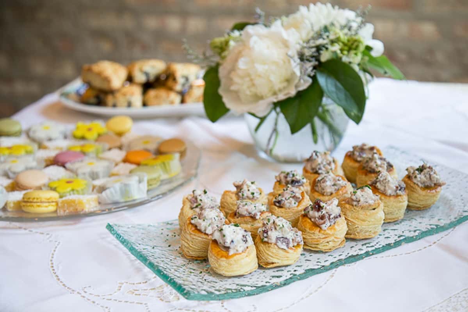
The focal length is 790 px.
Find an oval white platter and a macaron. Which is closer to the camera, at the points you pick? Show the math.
Oval white platter: at (129, 110), depth ≈ 132.6 cm
Macaron: at (40, 201), depth ≈ 98.9 cm
Compare the depths: 98.9 < 132.6
Closer to the camera: macaron
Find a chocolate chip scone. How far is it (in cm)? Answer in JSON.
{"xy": [104, 75], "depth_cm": 134.6}
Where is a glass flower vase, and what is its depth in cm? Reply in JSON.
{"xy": [300, 140], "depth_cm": 109.6}
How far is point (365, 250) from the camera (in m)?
0.87
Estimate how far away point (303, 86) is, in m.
1.02
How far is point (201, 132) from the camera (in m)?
1.28
